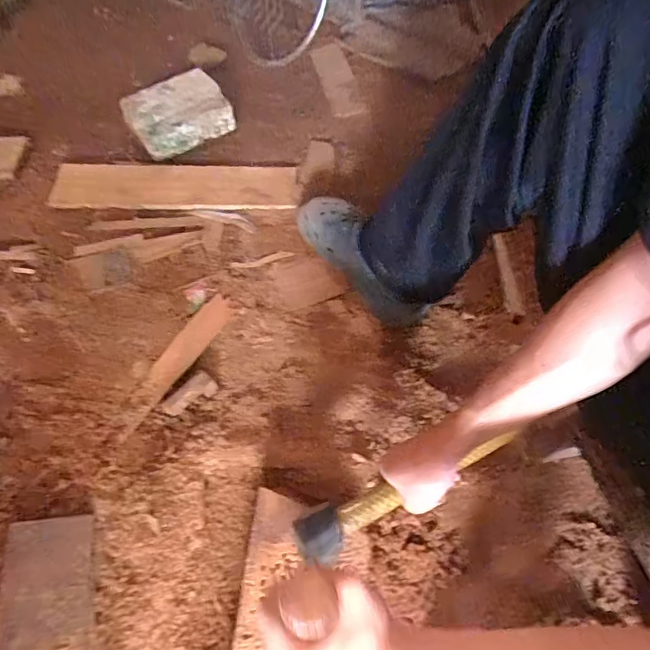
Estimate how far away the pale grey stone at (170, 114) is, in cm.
87.2
